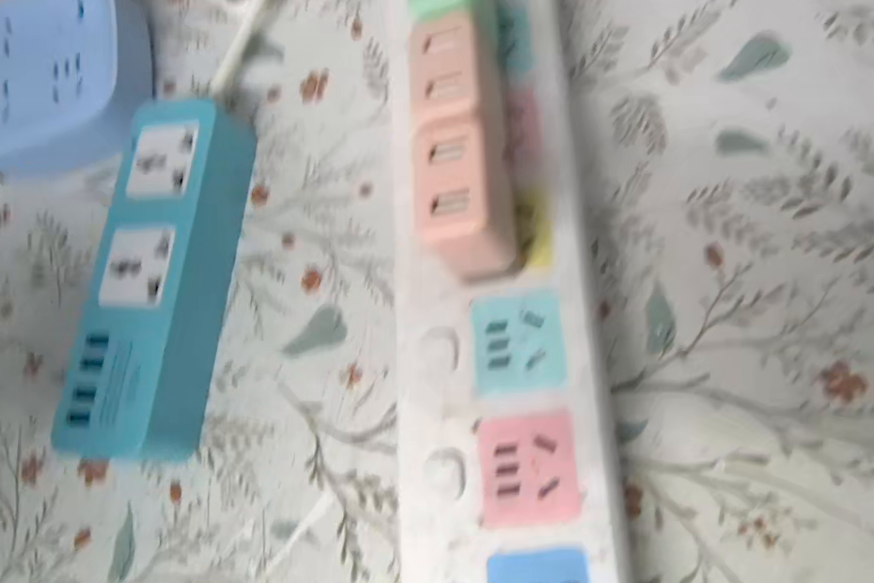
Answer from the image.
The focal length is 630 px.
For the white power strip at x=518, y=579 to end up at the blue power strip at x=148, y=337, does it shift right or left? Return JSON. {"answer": "left"}
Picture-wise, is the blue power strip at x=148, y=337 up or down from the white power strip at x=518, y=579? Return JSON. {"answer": "up"}
